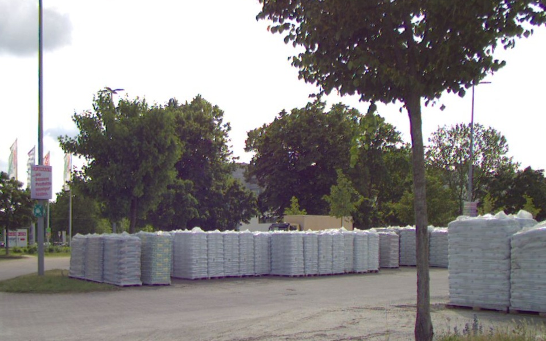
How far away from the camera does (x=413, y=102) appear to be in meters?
5.05

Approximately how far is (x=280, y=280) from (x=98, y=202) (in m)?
7.55

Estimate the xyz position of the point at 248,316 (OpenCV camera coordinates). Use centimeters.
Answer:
(-49, 276, 1097)

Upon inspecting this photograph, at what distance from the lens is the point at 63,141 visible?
2150cm

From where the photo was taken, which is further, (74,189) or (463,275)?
(74,189)

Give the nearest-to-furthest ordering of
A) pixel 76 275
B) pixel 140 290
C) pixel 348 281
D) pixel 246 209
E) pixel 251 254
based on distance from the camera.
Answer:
pixel 140 290
pixel 76 275
pixel 348 281
pixel 251 254
pixel 246 209

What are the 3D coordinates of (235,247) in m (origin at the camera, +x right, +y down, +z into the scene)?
(-1.50, 2.90, 22.18)

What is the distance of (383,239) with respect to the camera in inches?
1193

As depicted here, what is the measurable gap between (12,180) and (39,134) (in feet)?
103

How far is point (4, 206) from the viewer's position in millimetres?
50250

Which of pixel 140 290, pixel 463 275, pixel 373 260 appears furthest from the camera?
pixel 373 260

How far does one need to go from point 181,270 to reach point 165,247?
3.04 meters

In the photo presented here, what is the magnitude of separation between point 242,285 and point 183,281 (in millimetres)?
2286

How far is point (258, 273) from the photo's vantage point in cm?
2292

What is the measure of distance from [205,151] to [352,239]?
51578mm

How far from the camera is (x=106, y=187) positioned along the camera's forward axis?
20.9 meters

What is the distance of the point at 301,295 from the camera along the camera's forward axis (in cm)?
1554

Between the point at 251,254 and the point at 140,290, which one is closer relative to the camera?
the point at 140,290

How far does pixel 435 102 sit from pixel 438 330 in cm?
465

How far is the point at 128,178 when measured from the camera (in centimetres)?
2098

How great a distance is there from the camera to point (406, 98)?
510 cm

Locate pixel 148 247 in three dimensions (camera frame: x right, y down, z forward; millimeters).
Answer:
(-4118, 2438, 18177)

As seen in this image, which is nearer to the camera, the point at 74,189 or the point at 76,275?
the point at 76,275
